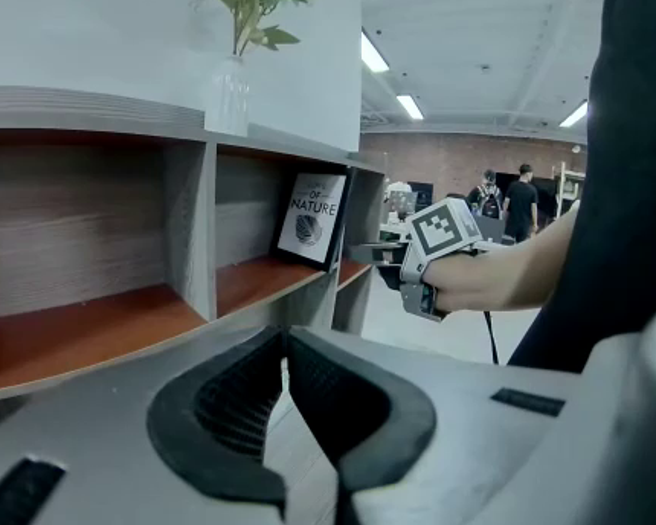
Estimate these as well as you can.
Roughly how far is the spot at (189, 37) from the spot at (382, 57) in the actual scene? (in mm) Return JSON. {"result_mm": 2743}
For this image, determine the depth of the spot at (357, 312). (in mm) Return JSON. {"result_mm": 873}
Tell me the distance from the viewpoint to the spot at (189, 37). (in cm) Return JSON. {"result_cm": 20.9}
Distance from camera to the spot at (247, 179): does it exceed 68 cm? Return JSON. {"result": false}
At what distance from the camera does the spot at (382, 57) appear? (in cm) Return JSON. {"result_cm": 196.3}
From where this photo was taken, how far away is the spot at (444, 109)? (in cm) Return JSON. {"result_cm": 447.1}
